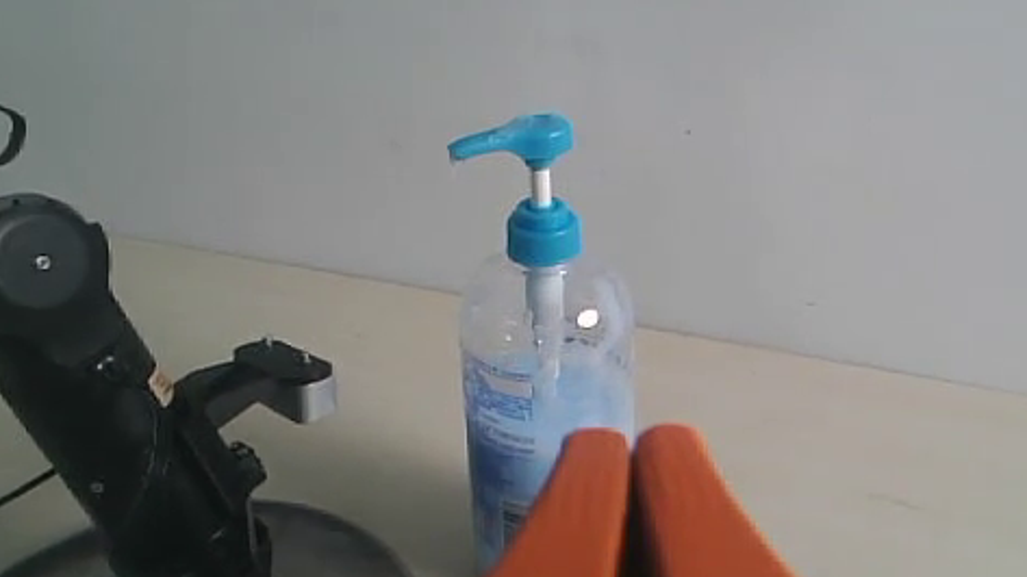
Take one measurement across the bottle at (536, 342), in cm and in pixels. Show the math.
Real size ≈ 8.5 cm
Opposite edges: (460, 346), (632, 337)
Size in pixels = sqrt((632 - 460)^2 + (346 - 337)^2) = 172 px
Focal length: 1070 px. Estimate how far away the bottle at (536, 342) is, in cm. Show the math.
Depth = focal length * real size / size in pixels = 1070 * 8.5 / 172 = 52.9 cm
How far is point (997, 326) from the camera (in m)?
0.728
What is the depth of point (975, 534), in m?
0.619
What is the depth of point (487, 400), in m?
0.519
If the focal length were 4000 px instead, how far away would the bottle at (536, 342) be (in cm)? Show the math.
Depth = focal length * real size / size in pixels = 4000 * 8.5 / 172 = 197.7 cm
